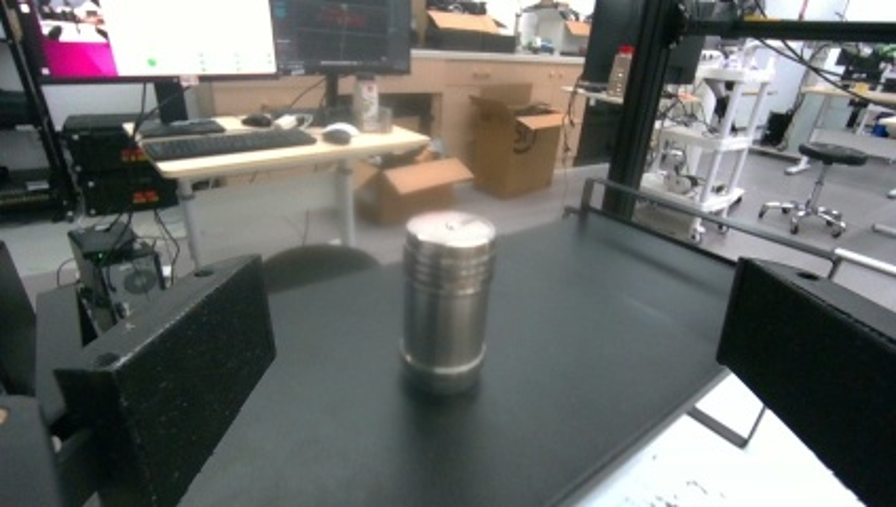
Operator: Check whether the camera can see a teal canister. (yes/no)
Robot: No
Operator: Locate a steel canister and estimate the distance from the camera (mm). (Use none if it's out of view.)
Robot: <446, 298>, 196 mm
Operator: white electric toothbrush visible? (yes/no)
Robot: No
